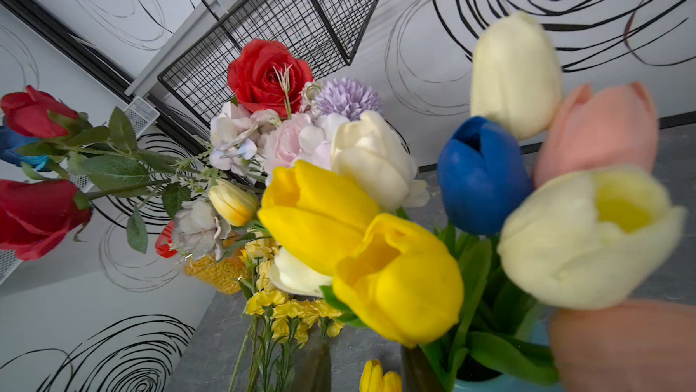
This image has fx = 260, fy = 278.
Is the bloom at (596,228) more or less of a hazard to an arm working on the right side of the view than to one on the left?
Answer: More
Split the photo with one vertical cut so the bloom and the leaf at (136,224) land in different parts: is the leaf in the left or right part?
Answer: Left
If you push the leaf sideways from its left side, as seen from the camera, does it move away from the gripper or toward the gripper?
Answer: Toward the gripper
